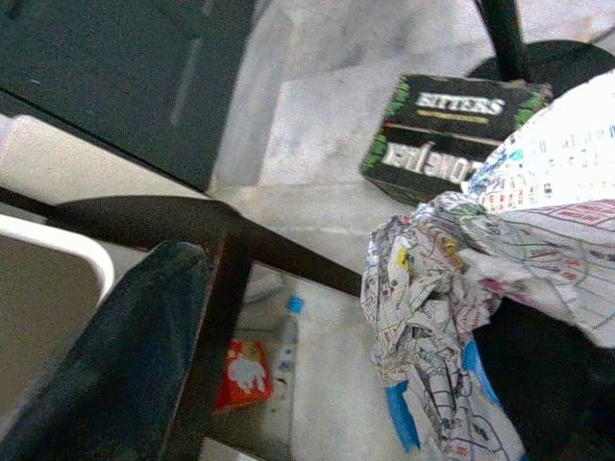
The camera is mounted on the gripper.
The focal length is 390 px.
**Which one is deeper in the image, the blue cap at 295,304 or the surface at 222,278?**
the blue cap at 295,304

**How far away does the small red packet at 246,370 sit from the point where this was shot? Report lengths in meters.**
0.697 m

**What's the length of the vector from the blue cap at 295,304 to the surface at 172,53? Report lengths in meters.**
0.618 m

